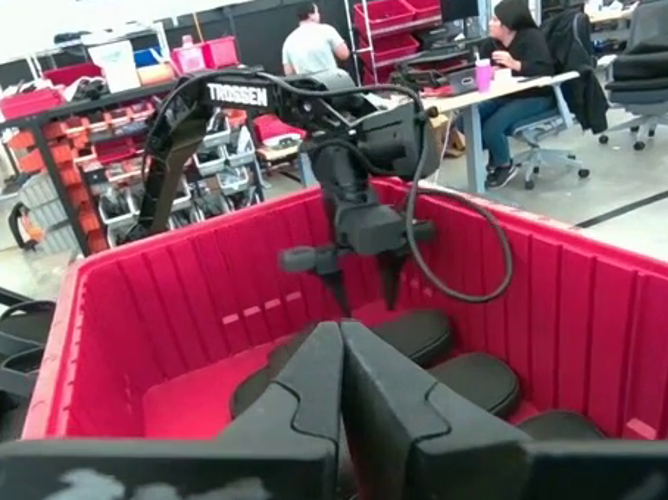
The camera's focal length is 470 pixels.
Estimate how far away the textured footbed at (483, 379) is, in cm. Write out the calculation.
True size ≈ 7.3 cm
Edge pixels: (452, 360), (518, 401)
Apparent size = √((518 − 452)² + (401 − 360)²) = 78 px
Depth = focal length × true size ÷ apparent size = 470 × 7.3 ÷ 78 = 44.0 cm
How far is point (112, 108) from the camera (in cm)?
229.5
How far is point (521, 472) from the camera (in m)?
0.04
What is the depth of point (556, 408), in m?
0.41
